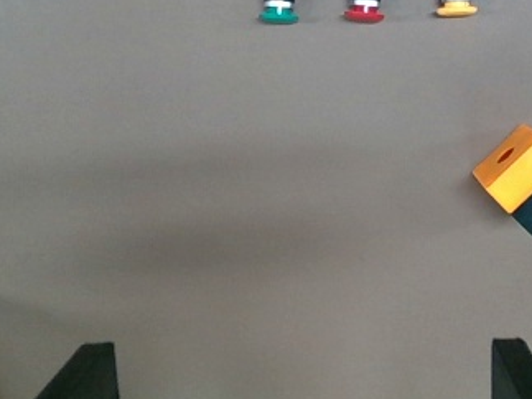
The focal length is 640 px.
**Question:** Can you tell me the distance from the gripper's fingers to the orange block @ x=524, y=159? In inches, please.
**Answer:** The fingertips are 17.5 in from the orange block @ x=524, y=159.

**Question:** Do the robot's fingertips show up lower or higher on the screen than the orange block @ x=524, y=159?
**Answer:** In the picture, the robot's fingertips appear lower than the orange block @ x=524, y=159.

